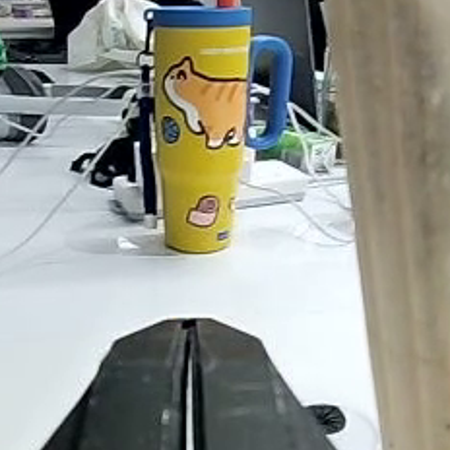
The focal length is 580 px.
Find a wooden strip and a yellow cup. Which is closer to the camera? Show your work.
Wooden strip: pixel (398, 6), depth ≈ 13.3 cm
Yellow cup: pixel (204, 45), depth ≈ 47.3 cm
Comparison: 13.3 < 47.3
Closer: wooden strip
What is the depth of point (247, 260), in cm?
54.6
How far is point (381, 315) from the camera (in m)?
0.181
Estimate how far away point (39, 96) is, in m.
0.929
